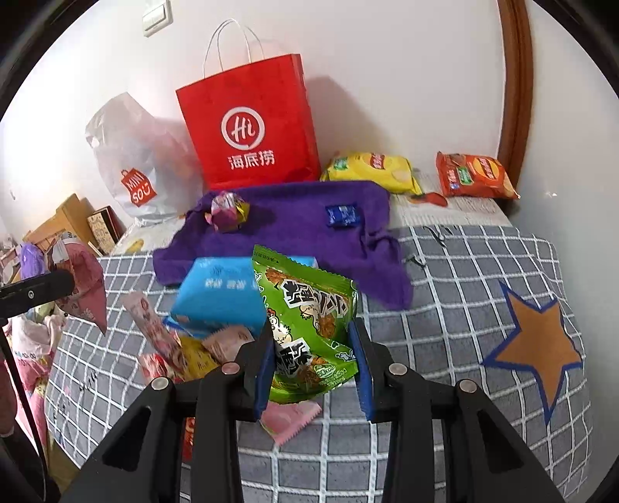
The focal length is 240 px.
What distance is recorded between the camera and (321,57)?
1.122ft

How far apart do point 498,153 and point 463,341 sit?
510mm

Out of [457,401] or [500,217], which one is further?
[500,217]

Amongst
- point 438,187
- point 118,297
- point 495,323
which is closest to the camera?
point 495,323

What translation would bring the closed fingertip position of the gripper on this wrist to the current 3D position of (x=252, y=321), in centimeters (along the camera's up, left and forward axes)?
(-1.6, 5.7, 7.7)

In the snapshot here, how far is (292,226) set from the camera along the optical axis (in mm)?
377

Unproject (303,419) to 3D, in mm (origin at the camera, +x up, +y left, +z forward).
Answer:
(-138, 9, 179)

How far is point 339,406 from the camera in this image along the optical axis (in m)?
0.191

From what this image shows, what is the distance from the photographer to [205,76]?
1.187 feet

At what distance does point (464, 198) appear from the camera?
0.400 metres

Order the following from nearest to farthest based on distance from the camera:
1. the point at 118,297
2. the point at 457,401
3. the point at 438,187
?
the point at 457,401 → the point at 118,297 → the point at 438,187

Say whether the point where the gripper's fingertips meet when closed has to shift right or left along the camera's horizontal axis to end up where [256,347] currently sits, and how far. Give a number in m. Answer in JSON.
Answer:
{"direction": "left", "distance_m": 0.025}

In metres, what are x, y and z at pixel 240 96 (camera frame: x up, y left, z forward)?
(0.275, 0.123, 0.309)

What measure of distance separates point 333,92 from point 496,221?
40.6 cm

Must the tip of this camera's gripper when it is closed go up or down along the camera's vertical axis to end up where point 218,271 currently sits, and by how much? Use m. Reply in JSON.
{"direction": "up", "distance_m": 0.028}

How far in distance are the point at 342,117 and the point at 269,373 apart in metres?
0.499

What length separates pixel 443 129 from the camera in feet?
1.355

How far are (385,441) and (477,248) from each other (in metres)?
0.288

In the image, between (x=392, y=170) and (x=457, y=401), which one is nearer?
(x=457, y=401)

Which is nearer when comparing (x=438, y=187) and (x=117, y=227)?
(x=438, y=187)

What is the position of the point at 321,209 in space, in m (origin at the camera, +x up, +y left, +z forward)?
(0.091, -0.012, 0.395)

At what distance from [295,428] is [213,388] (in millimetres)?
154

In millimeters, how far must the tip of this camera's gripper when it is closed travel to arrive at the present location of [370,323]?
135

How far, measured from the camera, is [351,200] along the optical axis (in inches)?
15.38

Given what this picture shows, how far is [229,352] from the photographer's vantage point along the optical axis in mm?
206

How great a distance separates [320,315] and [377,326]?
0.517 ft

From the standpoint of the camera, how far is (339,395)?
0.653 feet
